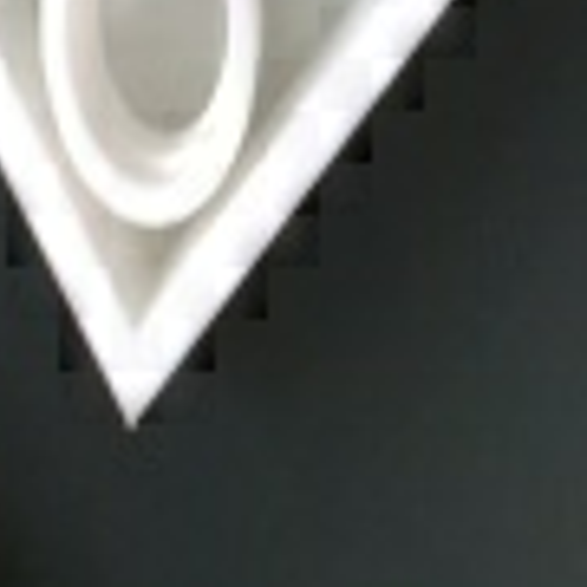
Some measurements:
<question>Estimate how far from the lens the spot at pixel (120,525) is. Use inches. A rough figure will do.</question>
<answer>8 inches</answer>
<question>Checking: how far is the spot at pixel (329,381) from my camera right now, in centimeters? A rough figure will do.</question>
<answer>19 centimeters</answer>
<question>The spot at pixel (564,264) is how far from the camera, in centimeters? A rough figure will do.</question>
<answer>19 centimeters</answer>
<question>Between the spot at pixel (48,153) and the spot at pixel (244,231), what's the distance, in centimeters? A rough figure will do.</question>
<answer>3 centimeters</answer>
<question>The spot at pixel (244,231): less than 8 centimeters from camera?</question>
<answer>no</answer>
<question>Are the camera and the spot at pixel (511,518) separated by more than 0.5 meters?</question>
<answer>no</answer>
